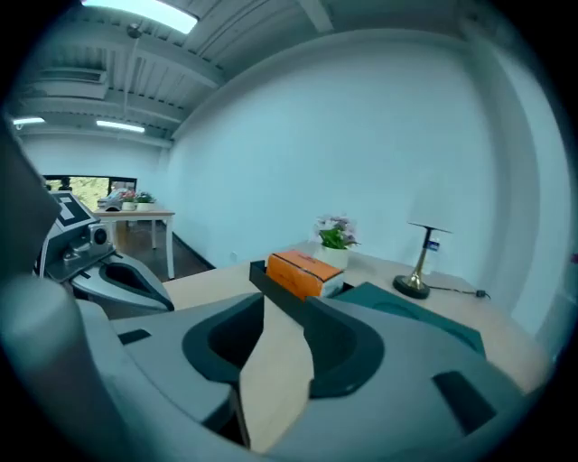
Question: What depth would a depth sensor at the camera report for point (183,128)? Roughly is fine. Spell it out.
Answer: Two thousand one hundred ninety-three millimetres.

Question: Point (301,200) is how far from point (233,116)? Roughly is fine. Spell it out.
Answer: One thousand three hundred eighty-four millimetres.

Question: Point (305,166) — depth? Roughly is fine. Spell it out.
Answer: Eight hundred sixty-one millimetres.

